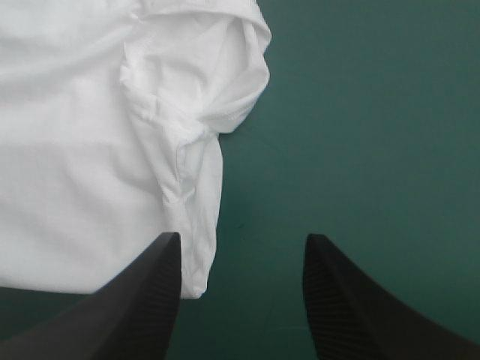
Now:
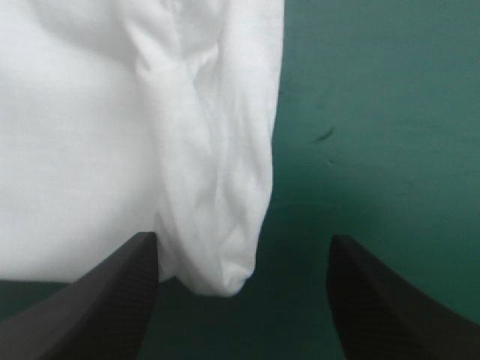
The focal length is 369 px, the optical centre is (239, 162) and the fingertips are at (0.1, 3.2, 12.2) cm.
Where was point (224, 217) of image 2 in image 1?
[194, 263]
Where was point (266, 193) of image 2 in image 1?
[213, 253]
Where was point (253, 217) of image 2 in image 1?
[207, 262]
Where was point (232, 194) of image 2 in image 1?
[197, 253]
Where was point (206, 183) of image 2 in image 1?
[188, 246]
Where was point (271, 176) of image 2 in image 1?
[216, 244]
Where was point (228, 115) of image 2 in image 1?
[197, 216]
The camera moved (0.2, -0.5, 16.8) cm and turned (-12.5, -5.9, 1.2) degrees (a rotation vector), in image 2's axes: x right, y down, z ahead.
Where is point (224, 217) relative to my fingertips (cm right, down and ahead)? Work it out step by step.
In image 1: (194, 263)
Lens distortion: small
Corrected for the turn = (194, 263) rotated by (12.5, 5.9, -1.2) degrees = (234, 180)
Disparity in y = 180 - 217 = -37 px
Pixels from centre = 180 - 162 = 18 px
Depth = (focal length · move down - pixels from centre · move ahead) / disparity = (369 · (-0.5) - 18 · 16.8) / (-37) = (-184.5 - 302.4) / (-37) = -486.9 / (-37) = 13.2 cm
Right of the camera = (x - centre x) · depth / focal length = (224 - 239) · 13.2 / 369 = -0.5 cm
Down from the camera = (y - centre y) · depth / focal length = (217 - 162) · 13.2 / 369 = 2.0 cm
Offset = (right, down, depth) - fingertips = (-0.5, 2.0, 13.2) - (0.1, 3.2, 12.2) = (-0.6, -1.2, 1.0) cm
Is that point where the fingertips would close? maybe
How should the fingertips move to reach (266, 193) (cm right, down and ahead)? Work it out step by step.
In image 1: (213, 253)
Lens distortion: small, but the shift is too small to rely on once the turn is undone
Depth by eye ≈ 12.4 cm
Right of the camera = (x - centre x) · depth / focal length = (266 - 239) · 12.4 / 369 = 0.9 cm
Down from the camera = (y - centre y) · depth / focal length = (193 - 162) · 12.4 / 369 = 1.0 cm
Offset = (right, down, depth) - fingertips = (0.9, 1.0, 12.4) - (0.1, 3.2, 12.2) = (0.8, -2.2, 0.2) cm
Is that point where the fingertips would close? no
